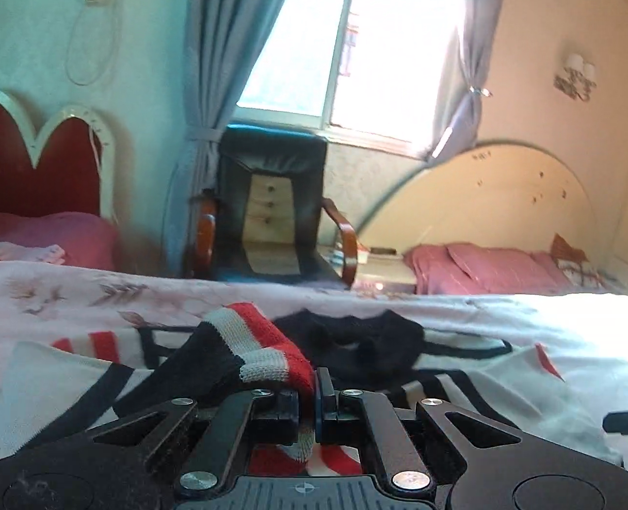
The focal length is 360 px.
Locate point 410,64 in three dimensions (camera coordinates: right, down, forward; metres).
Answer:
(0.457, -0.916, 1.542)

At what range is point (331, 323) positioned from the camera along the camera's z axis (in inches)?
13.82

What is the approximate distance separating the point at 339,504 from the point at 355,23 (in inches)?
69.53

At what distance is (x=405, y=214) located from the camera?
172.4 centimetres

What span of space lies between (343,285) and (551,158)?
1.602 metres

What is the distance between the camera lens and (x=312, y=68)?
58.03 inches

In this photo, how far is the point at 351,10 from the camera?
139.3 cm

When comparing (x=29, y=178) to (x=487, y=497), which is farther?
(x=29, y=178)

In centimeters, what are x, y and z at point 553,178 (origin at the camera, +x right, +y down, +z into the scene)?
(145.1, -50.4, 186.0)

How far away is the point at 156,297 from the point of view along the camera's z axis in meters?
0.335

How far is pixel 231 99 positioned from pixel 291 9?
0.529m

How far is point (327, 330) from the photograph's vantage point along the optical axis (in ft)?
1.094

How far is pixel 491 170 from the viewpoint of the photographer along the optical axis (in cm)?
173.9

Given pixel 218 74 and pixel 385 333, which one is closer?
pixel 385 333

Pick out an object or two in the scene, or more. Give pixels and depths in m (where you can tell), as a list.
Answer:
- black collar (353, 341): 0.337 m
- window (353, 45)
- cream headboard (499, 200): 1.810 m
- red headboard (18, 161): 1.195 m
- sweater (62, 380): 0.216 m
- black chair (273, 206): 1.459 m

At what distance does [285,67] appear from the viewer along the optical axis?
1.451 m

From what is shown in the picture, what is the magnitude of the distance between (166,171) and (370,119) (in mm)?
942

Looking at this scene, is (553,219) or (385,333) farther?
(553,219)
